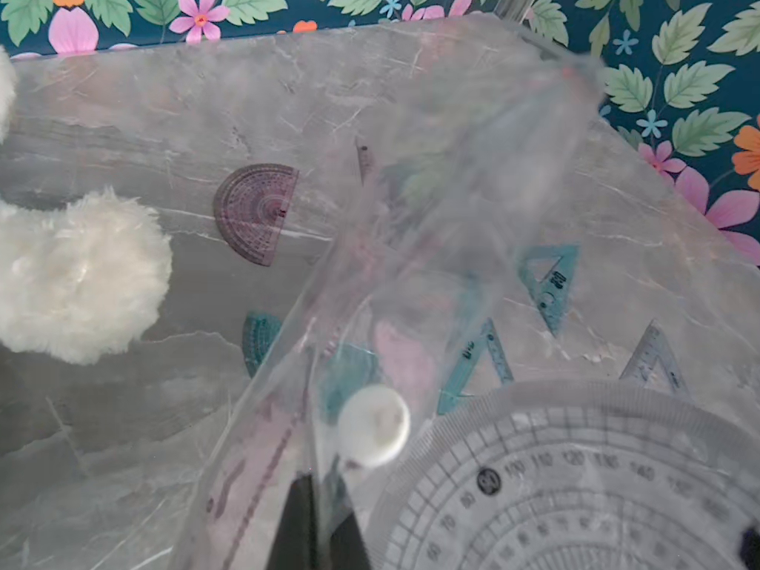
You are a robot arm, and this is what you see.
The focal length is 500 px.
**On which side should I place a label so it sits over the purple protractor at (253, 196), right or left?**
Left

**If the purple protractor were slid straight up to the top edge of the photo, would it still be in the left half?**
Yes

